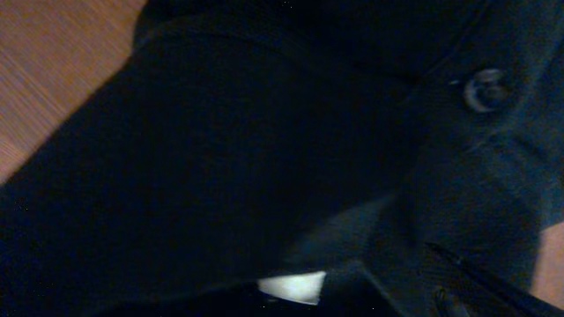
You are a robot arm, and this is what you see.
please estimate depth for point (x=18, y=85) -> 0.256 meters
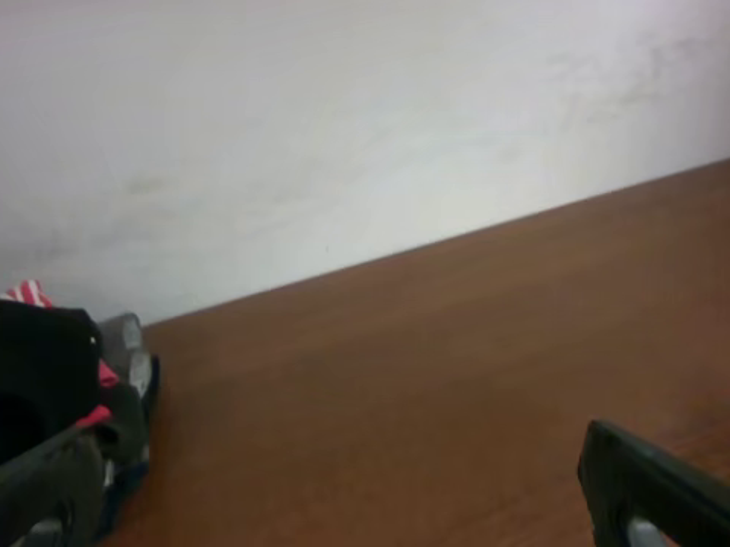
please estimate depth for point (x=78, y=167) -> 0.498 meters
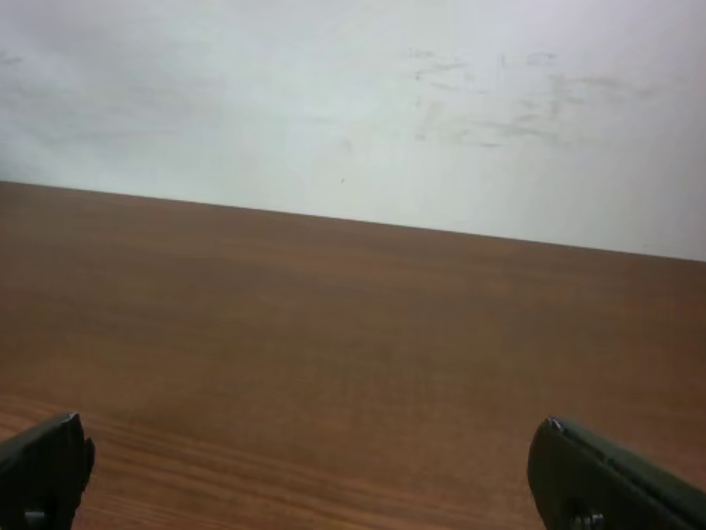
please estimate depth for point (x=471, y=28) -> 0.516 meters
